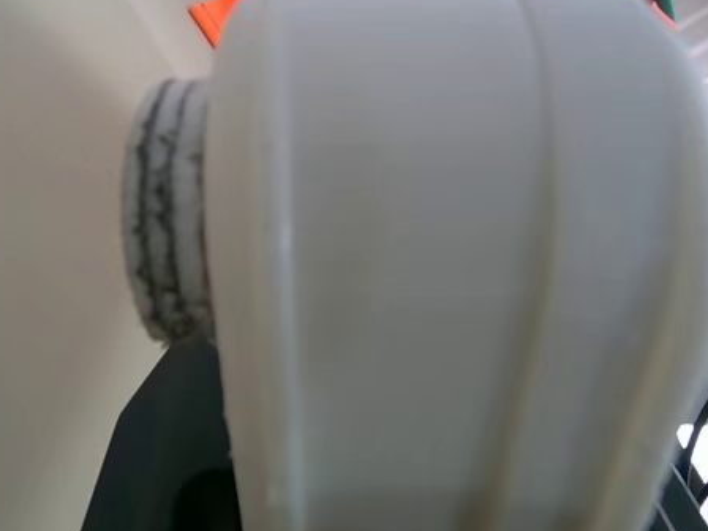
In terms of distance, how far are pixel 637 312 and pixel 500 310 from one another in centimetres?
1.4

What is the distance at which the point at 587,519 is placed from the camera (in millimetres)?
69

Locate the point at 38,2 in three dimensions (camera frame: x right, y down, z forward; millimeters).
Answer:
(-90, -76, 168)

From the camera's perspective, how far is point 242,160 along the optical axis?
55mm

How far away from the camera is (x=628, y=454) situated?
0.219 ft

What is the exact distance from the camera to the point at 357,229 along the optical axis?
0.057 metres

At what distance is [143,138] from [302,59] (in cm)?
1.7

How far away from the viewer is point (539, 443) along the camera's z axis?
65 millimetres

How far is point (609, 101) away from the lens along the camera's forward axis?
61 millimetres

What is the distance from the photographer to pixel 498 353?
6.2 centimetres

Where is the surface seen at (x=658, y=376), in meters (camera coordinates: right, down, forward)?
(0.030, 0.011, 0.065)

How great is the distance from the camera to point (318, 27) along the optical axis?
5.8 cm

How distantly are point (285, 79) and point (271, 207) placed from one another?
0.012 meters

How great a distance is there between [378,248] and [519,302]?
0.014 m

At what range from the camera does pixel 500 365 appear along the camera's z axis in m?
0.062

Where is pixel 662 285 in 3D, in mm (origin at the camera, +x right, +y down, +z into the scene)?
(30, 2, 63)
